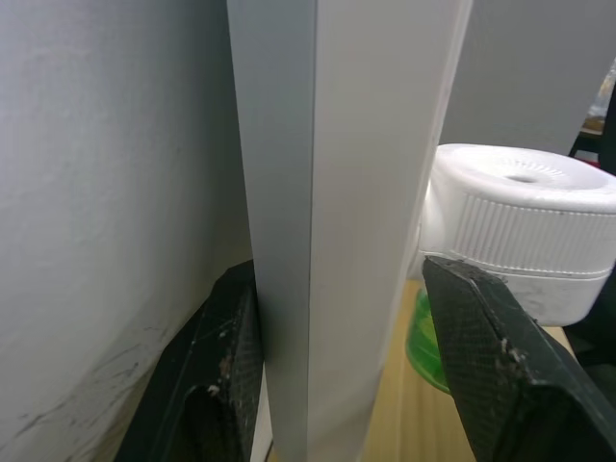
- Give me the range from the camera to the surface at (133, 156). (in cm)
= 6.7
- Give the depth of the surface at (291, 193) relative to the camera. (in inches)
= 2.5
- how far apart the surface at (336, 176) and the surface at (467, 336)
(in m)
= 0.040
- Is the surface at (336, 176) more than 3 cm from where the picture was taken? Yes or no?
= Yes
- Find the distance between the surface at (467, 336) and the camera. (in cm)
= 7.2
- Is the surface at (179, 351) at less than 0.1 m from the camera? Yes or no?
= Yes
